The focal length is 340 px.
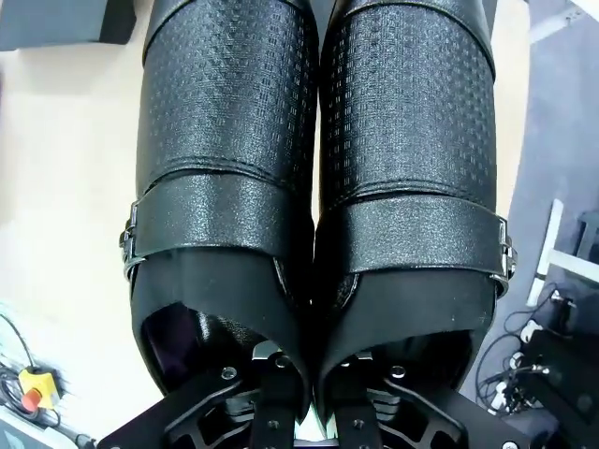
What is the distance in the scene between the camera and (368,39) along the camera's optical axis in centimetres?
10.2

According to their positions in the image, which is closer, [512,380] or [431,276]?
[431,276]

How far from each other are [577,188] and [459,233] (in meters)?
1.624

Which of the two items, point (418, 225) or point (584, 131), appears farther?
point (584, 131)

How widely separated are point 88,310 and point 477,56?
1.543 ft

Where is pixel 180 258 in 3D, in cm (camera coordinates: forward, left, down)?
(9.4, 3.5, 0.8)

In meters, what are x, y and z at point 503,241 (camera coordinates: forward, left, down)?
(0.096, -0.065, 0.003)

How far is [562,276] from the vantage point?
121.2 centimetres

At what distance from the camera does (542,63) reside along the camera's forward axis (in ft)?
3.523

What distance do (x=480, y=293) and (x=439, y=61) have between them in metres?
0.076

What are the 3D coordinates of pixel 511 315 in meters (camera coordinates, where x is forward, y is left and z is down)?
(1.247, -0.919, 0.369)

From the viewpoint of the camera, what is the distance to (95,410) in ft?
1.803

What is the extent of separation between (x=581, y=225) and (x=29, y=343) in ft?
6.574

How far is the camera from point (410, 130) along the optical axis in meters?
0.097

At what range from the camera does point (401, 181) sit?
96 mm

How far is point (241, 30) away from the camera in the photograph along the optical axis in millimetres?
100

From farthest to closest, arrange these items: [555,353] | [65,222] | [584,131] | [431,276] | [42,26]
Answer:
[584,131] > [555,353] > [65,222] > [42,26] > [431,276]

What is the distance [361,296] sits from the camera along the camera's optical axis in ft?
0.302

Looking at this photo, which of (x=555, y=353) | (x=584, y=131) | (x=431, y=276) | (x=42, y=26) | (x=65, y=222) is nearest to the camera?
(x=431, y=276)

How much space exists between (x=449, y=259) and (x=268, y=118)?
0.069 metres

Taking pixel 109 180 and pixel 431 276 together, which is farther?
pixel 109 180

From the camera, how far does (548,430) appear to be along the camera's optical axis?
1.312 meters

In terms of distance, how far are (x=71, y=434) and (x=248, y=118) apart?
2.843 feet
